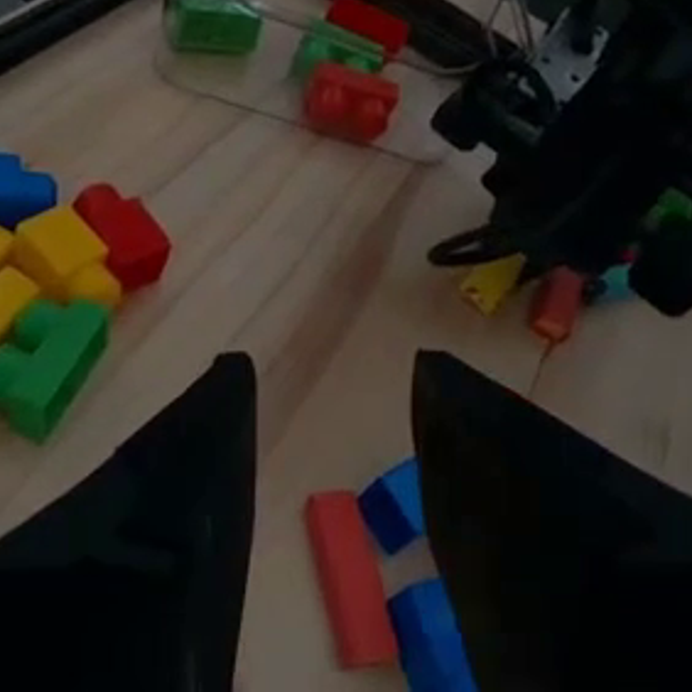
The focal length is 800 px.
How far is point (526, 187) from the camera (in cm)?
42.5
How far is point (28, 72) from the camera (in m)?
0.523
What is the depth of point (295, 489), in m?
0.394
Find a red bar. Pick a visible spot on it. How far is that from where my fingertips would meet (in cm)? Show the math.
Where the fingertips would meet: pixel (344, 396), depth ≈ 11.0 cm
Red bar: pixel (339, 536), depth ≈ 37.1 cm
Ahead = object depth - fingertip depth = 37.1 - 11.0 = 26.1 cm
Right of the fingertips ≈ 2.2 cm
Down from the fingertips ≈ 11.1 cm
Distance = sqrt(ahead^2 + right^2 + down^2) = sqrt(26.1^2 + 2.2^2 + 11.1^2) = 28.4 cm
